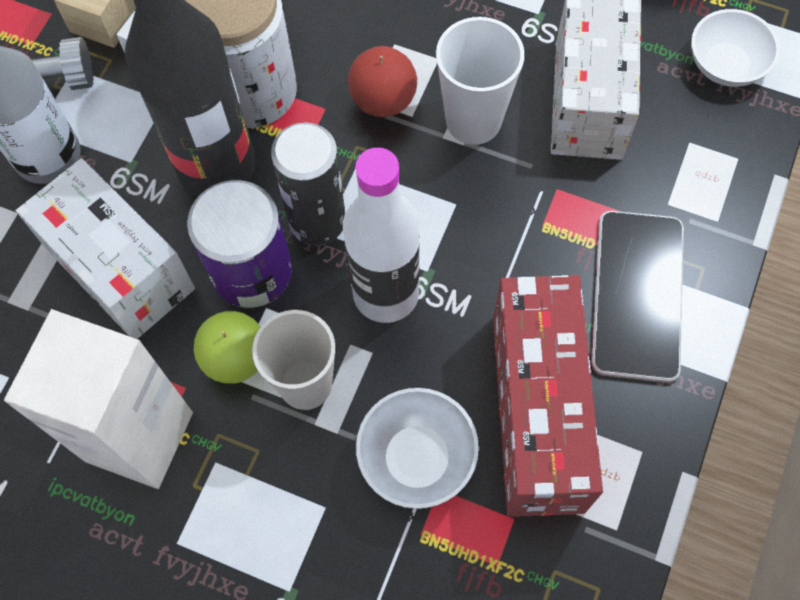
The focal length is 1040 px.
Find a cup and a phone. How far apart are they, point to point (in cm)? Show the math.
Cup: at (478, 65), depth ≈ 96.4 cm
Phone: at (638, 297), depth ≈ 92.2 cm
Gap in the image plane ≈ 25.7 cm
Depth gap = 96.4 - 92.2 = 4.2 cm
Distance = √(gap in the image plane² + depth gap²) = √(25.7² + 4.2²) = 26.0 cm
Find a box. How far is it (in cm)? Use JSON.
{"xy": [101, 398], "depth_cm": 70.5}
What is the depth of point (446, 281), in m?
0.939
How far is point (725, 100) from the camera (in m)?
1.005
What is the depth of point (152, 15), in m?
0.753
